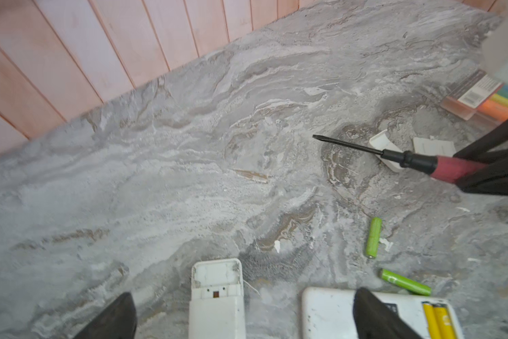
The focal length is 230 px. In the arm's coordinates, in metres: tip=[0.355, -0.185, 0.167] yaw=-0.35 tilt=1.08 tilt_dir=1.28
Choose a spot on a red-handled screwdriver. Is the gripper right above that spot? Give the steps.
Red-handled screwdriver: at (445, 168)
Spot straight below the gripper: (259, 328)
Error right in the picture ~ 0.171 m
Error up in the picture ~ 0.102 m
Picture right, in the arm's axes = (cos(yaw), sin(yaw)) = (cos(-0.35), sin(-0.35)) = (0.939, -0.343)
Picture up, in the arm's axes = (-sin(yaw), cos(yaw)) = (0.343, 0.939)
Move = error right * picture right + error up * picture up = 0.171 * (0.939, -0.343) + 0.102 * (0.343, 0.939) = (0.196, 0.037) m
New position = tip + move = (0.355, -0.185) + (0.196, 0.037) = (0.551, -0.148) m
Distance to move = sqrt(0.196**2 + 0.037**2) = 0.199 m
Lined up (within 0.02 m)? 0.199 >= 0.02, so no
